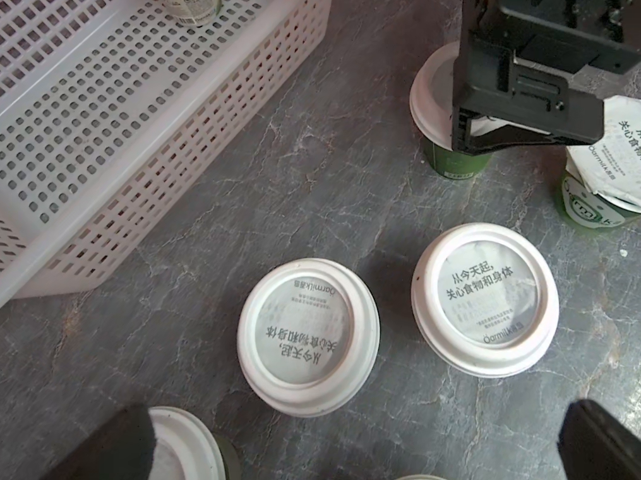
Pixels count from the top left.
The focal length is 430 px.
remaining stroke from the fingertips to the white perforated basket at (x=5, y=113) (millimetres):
297
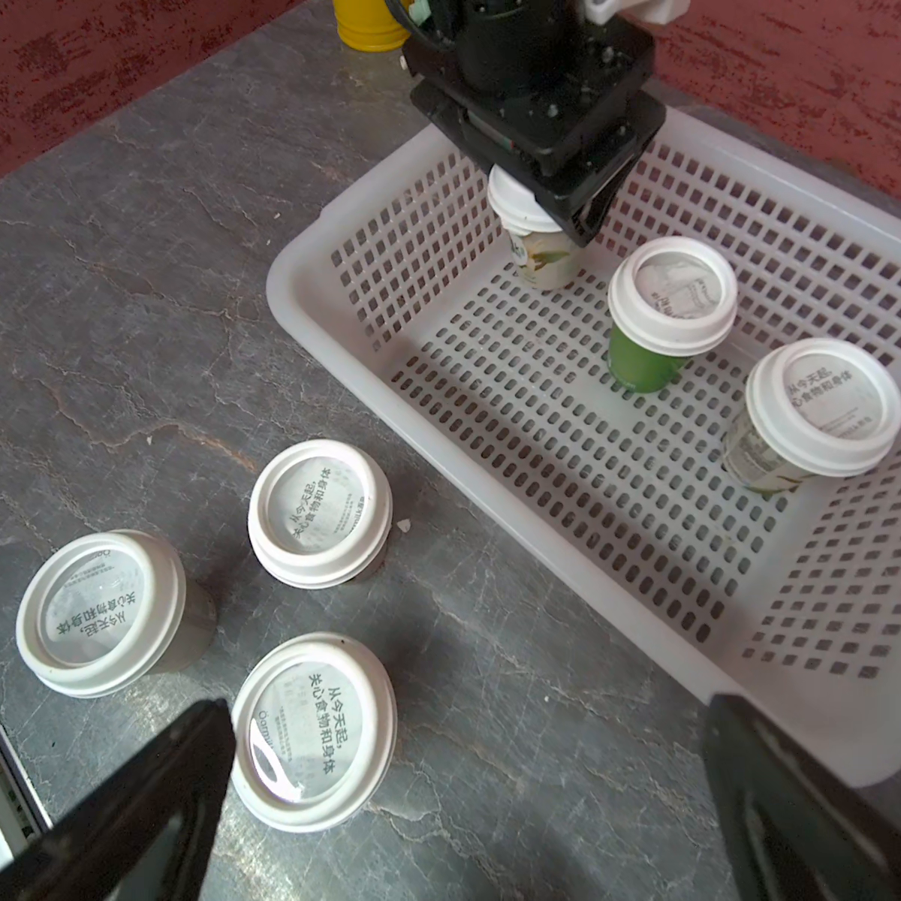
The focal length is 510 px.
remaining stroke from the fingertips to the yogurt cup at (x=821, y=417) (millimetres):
185
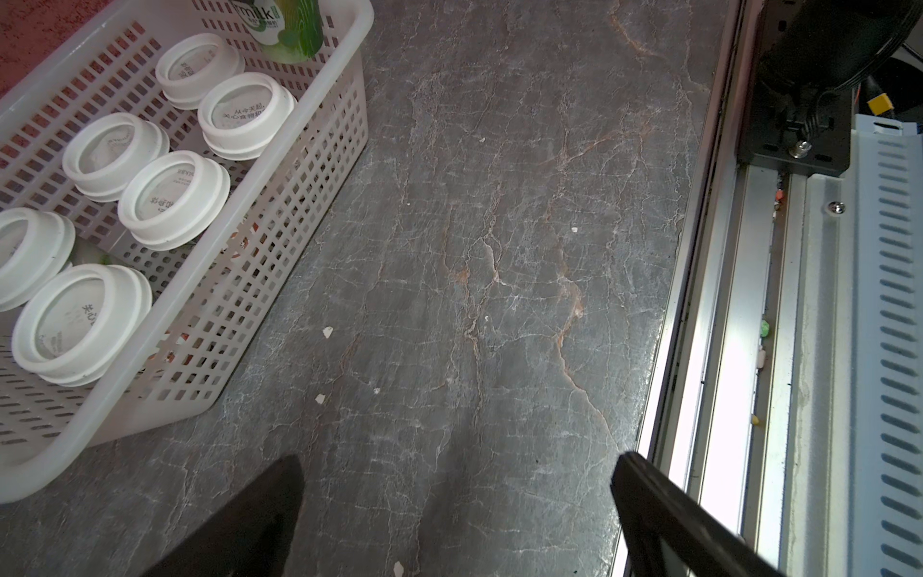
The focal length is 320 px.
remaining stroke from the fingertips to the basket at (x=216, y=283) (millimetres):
114
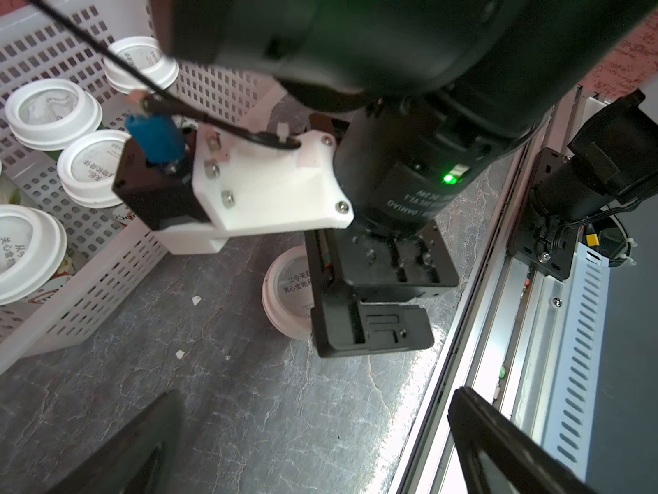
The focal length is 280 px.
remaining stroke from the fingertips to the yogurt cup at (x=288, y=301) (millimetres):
112
